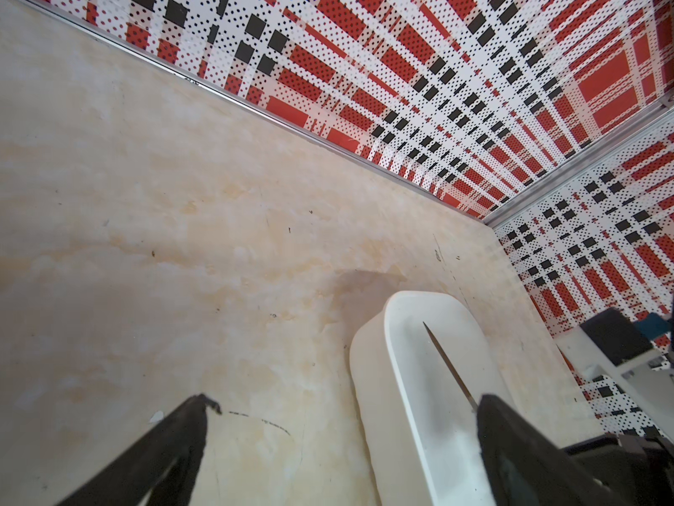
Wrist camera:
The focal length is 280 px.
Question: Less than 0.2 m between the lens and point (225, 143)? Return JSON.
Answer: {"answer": false}

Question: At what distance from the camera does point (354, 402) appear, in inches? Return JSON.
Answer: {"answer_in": 10}

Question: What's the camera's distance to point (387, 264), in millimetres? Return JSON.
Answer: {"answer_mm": 402}

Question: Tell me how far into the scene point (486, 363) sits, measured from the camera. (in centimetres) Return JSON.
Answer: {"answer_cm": 31}

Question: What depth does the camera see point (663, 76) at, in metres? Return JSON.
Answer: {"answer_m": 0.53}

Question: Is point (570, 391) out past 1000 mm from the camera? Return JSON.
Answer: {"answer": false}

